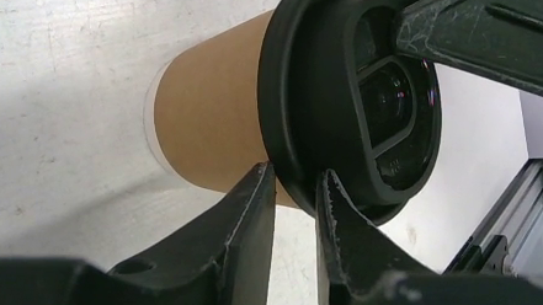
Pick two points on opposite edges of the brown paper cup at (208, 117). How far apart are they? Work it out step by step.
Actual size: about 6.1 cm
Opposite edges: (207, 187), (211, 38)
Size in pixels = sqrt((211 - 207)^2 + (187 - 38)^2) = 149 px
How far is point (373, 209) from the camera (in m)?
0.16
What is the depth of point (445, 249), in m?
0.43
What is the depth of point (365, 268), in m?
0.07
